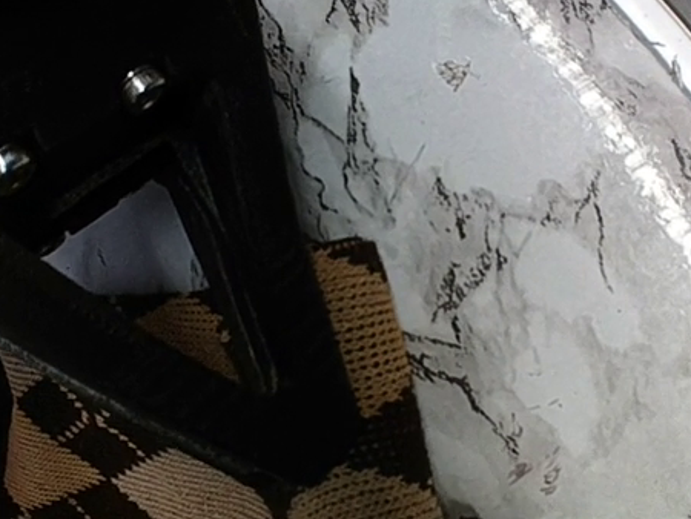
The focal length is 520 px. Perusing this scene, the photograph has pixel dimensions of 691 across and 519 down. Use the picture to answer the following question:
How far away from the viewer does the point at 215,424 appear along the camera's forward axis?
7.0cm

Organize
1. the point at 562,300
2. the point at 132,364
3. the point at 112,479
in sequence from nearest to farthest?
the point at 132,364, the point at 562,300, the point at 112,479

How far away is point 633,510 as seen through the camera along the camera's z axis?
0.265 ft

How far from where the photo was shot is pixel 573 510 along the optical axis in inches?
3.36

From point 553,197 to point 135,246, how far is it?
9.9 centimetres

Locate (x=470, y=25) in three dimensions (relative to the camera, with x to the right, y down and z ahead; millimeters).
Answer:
(25, -48, 97)

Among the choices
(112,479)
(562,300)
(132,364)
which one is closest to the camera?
(132,364)

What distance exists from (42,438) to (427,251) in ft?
0.393

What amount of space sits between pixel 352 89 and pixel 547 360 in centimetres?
6.7

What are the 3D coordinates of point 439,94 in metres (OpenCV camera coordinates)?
(0.019, -0.033, 0.099)

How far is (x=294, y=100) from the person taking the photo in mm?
111

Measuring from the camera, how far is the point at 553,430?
88 mm

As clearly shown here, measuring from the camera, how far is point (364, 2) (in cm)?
10.6

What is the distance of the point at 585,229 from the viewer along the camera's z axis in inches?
3.46

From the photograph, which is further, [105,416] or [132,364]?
[105,416]

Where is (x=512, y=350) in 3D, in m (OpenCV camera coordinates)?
(0.031, 0.017, 0.092)

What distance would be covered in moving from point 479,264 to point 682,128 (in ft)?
0.158

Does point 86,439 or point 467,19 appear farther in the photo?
point 86,439

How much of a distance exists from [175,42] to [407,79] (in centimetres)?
5.1

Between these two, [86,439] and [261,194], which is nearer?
[261,194]

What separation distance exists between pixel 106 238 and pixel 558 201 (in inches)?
4.36

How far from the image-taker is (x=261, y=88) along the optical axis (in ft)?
0.245

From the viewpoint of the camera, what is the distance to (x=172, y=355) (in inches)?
2.62
